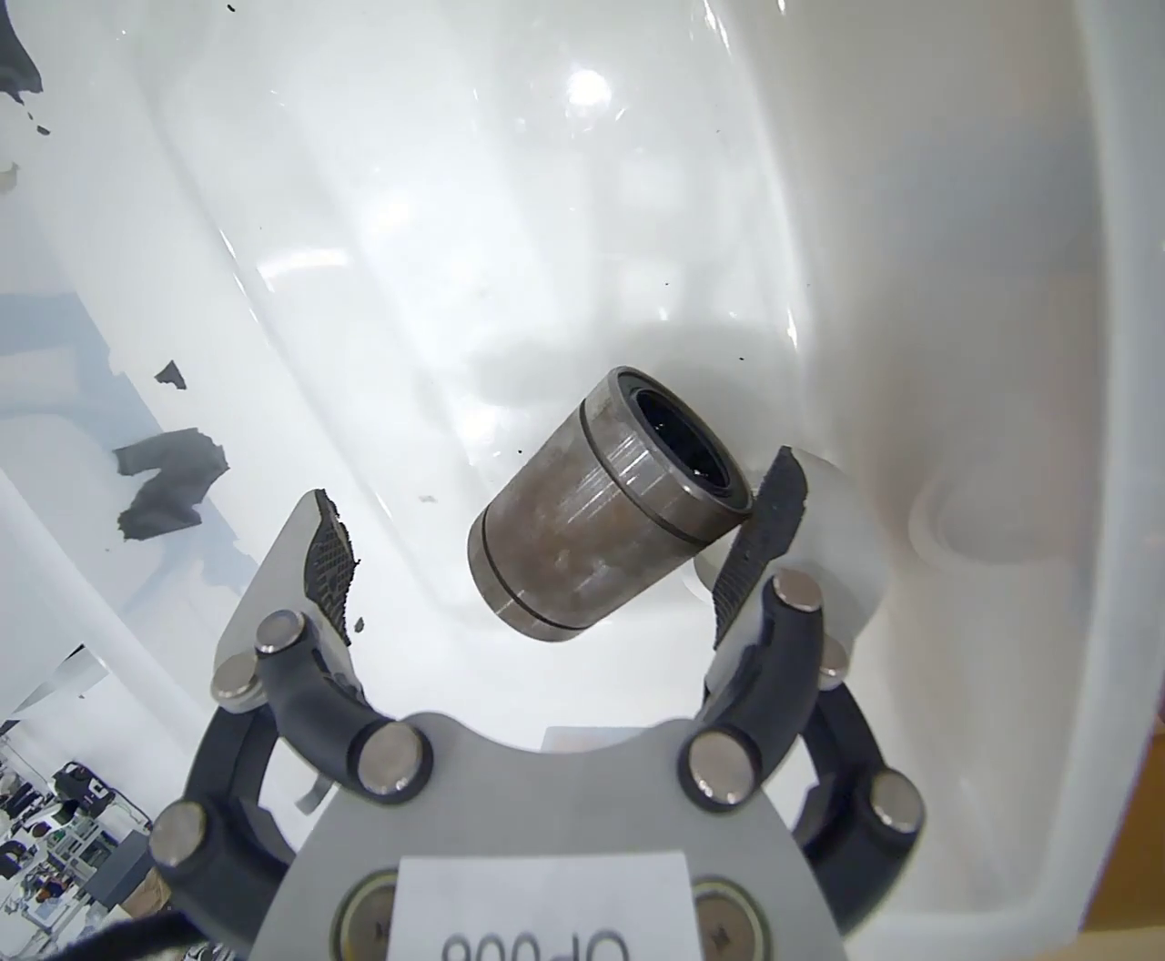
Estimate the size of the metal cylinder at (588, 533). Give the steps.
Actual size ≈ 8.1 cm
Edge pixels: (502, 620), (702, 420)
Size in pixels = √((702 - 502)² + (620 - 420)²) = 283 px
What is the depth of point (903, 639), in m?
0.15
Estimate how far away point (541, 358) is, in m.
0.14
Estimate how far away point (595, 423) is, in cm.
10.6
